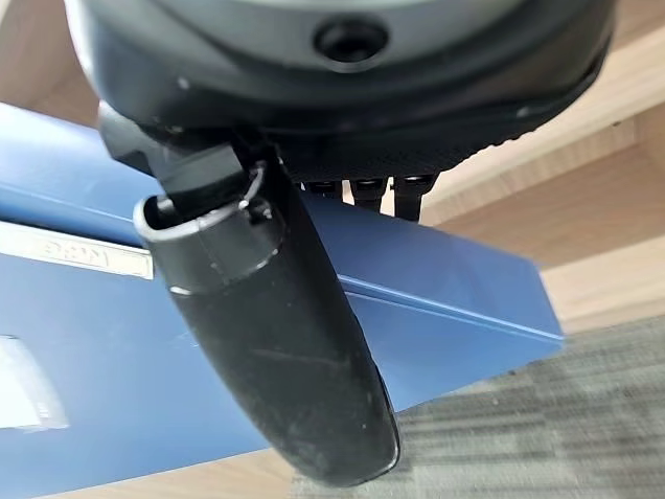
does the spot at pixel [293, 83] sit further than 0.028 m away from the lens

yes

Using depth, how far is the spot at pixel [331, 462] from the spot at pixel [392, 480] in metres?

Around 0.584 m.

The spot at pixel [564, 475] from the spot at pixel [154, 380], distance in metres?

My estimate is 0.539 m.

How far off is the spot at pixel [659, 84] from whoever took this picture in metres?

Around 0.224 m.

What's the depth to the spot at pixel [564, 475] in metres?

That's 0.411 m.

Which one is closer to the lens, the spot at pixel [392, 480] or the spot at pixel [154, 380], in this image?

Pretty sure it's the spot at pixel [154, 380].

